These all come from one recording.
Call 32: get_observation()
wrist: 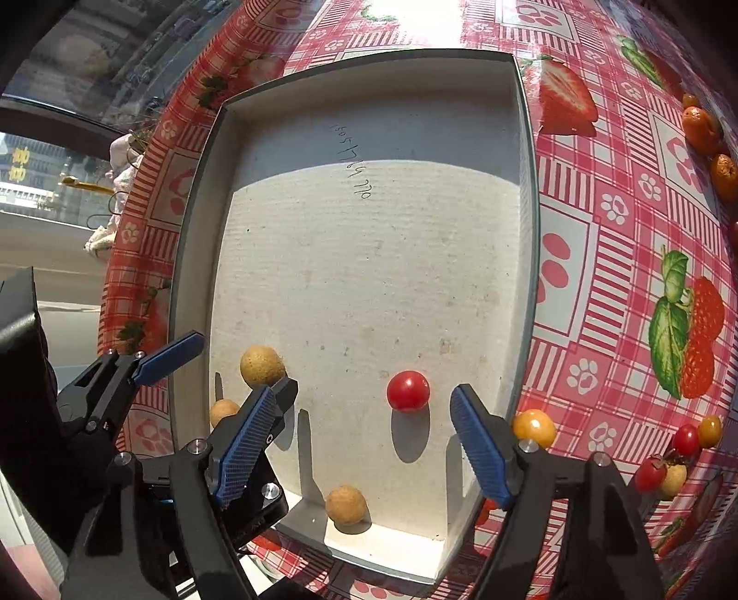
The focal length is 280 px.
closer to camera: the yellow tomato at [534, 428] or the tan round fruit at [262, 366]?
The yellow tomato
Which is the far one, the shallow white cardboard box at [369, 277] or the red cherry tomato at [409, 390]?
The shallow white cardboard box
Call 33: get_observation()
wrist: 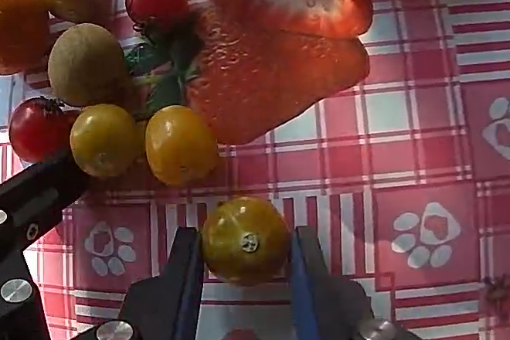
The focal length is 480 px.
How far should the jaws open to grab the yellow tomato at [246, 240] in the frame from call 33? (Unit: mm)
22mm
